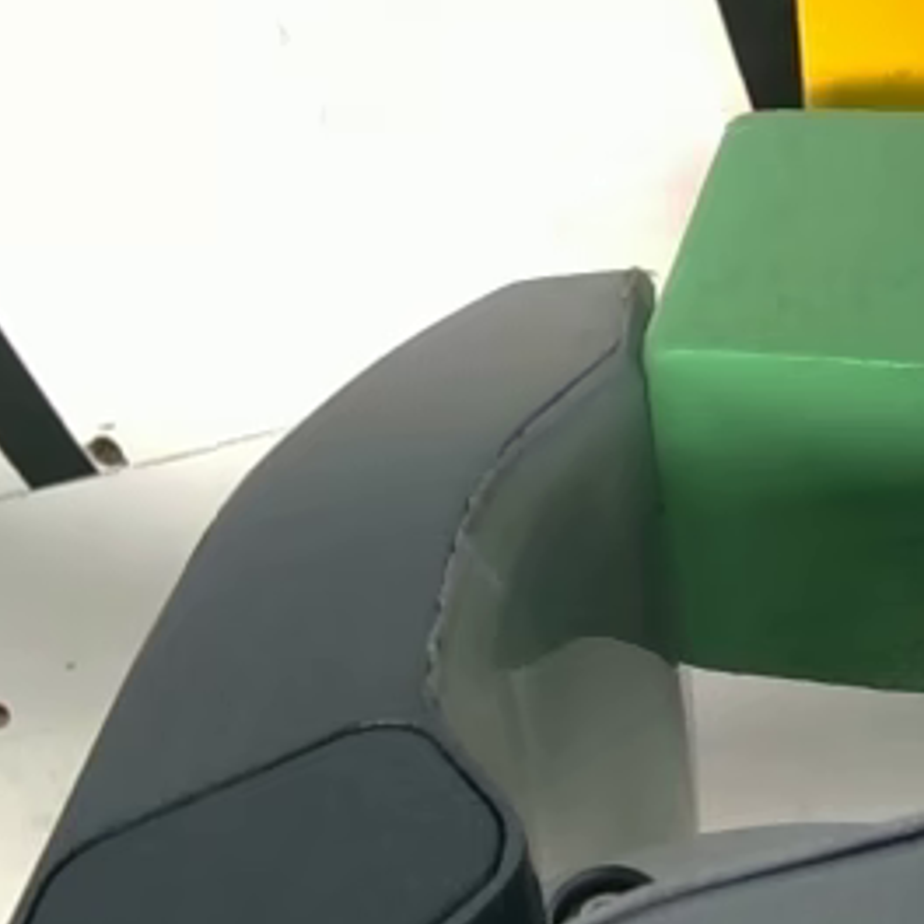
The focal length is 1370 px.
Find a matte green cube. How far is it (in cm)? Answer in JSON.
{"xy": [901, 316], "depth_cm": 10.5}
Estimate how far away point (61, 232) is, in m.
0.278
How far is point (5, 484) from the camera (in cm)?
31.8
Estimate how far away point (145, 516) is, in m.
0.317
